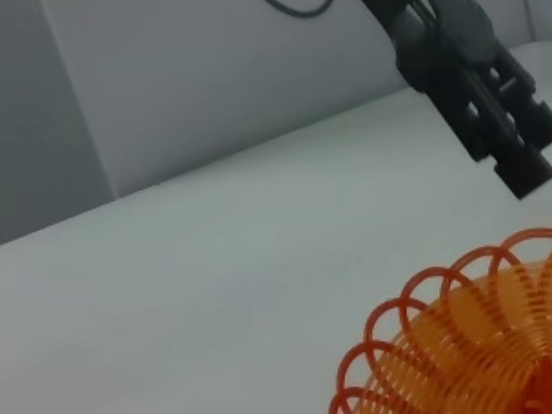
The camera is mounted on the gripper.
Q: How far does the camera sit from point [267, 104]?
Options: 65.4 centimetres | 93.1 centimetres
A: 93.1 centimetres
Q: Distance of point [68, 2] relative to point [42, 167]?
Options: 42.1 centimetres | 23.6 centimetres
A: 42.1 centimetres
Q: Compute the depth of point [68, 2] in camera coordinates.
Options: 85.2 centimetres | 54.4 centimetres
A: 85.2 centimetres
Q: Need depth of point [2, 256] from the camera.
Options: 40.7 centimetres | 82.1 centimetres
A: 82.1 centimetres
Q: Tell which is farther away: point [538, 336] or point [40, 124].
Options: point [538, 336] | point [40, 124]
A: point [40, 124]
